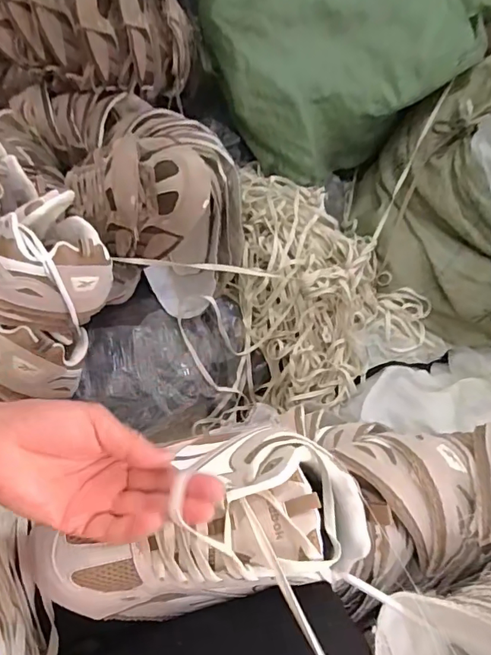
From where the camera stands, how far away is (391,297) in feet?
3.127

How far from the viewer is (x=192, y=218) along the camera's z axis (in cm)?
66.4

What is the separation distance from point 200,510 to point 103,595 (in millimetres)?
110

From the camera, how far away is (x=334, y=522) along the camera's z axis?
32.5cm

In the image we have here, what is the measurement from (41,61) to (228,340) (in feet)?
1.729

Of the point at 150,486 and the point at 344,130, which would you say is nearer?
the point at 150,486

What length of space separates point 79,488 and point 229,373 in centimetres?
53.8

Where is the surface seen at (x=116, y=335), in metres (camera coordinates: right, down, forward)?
(-0.200, 0.025, 0.719)

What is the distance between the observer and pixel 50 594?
0.290 m

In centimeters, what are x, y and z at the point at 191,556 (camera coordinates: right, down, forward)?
(-3.7, 15.7, 28.7)

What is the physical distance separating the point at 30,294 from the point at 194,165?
26.8 cm

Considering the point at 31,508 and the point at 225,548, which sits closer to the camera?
the point at 31,508

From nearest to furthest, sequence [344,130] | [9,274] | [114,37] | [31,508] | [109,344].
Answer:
[31,508]
[9,274]
[109,344]
[114,37]
[344,130]

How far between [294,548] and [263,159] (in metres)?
0.814

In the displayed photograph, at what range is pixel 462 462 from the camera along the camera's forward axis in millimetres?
472

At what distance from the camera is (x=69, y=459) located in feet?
0.873

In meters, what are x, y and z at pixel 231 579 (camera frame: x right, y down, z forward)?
(-0.010, 0.174, 0.288)

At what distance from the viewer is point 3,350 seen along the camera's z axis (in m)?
0.555

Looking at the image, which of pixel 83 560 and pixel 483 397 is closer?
pixel 83 560

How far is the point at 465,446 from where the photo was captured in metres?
0.494

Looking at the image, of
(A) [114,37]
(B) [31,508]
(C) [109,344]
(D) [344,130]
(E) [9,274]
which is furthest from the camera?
(D) [344,130]

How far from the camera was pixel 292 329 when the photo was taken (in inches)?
32.52

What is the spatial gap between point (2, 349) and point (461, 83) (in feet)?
3.285
